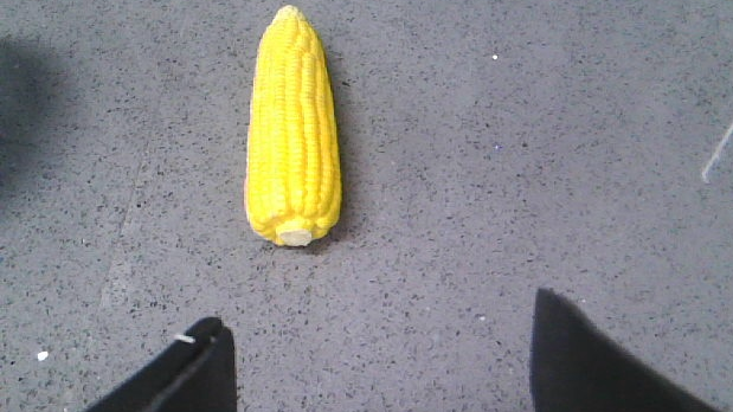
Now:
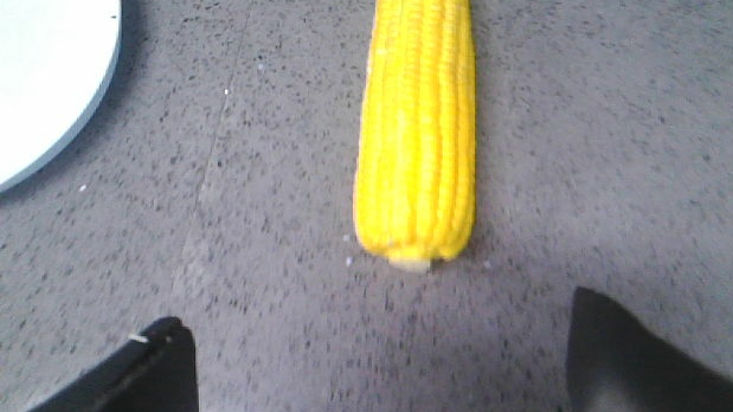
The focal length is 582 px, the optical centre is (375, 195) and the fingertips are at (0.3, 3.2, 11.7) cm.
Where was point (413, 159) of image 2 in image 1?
[284, 154]
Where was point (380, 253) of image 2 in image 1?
[270, 234]
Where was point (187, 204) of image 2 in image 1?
[112, 237]
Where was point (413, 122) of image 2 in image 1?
[283, 131]
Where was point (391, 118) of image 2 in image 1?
[266, 133]
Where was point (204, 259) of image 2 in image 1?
[127, 276]
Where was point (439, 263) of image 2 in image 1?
[325, 245]
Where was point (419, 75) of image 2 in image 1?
[285, 101]
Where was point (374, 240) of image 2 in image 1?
[262, 221]
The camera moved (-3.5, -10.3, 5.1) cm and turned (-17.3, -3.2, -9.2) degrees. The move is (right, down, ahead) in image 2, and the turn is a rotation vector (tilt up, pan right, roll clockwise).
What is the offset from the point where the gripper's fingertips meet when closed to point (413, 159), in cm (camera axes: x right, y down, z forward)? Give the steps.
Same point in image 1: (284, 154)
Lens distortion: small
Corrected for the turn = (284, 154) rotated by (17.3, 3.2, 9.2) degrees = (335, -43)
Parallax in y = -43 - 159 = -202 px
Pixels from centre = -43 - 195 = -238 px
Depth = (focal length * move down - pixels from centre * move ahead) / parallax = (582 * (-10.3) - (-238) * 5.1) / (-202) = (-5994.6 - (-1213.8)) / (-202) = -4780.8 / (-202) = 23.7 cm
Right of the camera = (x - centre x) * depth / focal length = (413 - 375) * 23.7 / 582 = 1.5 cm
Down from the camera = (y - centre y) * depth / focal length = (159 - 195) * 23.7 / 582 = -1.5 cm
From the fingertips = (right, down, depth) - fingertips = (1.5, -1.5, 23.7) - (0.3, 3.2, 11.7) = (1.2, -4.7, 12.0) cm
Would closing now pinch that exact spot? no
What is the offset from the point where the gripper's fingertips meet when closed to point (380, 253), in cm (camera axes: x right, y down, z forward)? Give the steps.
Same point in image 1: (270, 234)
Lens distortion: small
Corrected for the turn = (270, 234) rotated by (17.3, 3.2, 9.2) degrees = (310, 41)
Parallax in y = 41 - 253 = -212 px
Pixels from centre = 41 - 195 = -154 px
Depth = (focal length * move down - pixels from centre * move ahead) / parallax = (582 * (-10.3) - (-154) * 5.1) / (-212) = (-5994.6 - (-785.4)) / (-212) = -5209.2 / (-212) = 24.6 cm
Right of the camera = (x - centre x) * depth / focal length = (380 - 375) * 24.6 / 582 = 0.2 cm
Down from the camera = (y - centre y) * depth / focal length = (253 - 195) * 24.6 / 582 = 2.5 cm
From the fingertips = (right, down, depth) - fingertips = (0.2, 2.5, 24.6) - (0.3, 3.2, 11.7) = (-0.1, -0.7, 12.9) cm
Would closing now pinch that exact spot? no
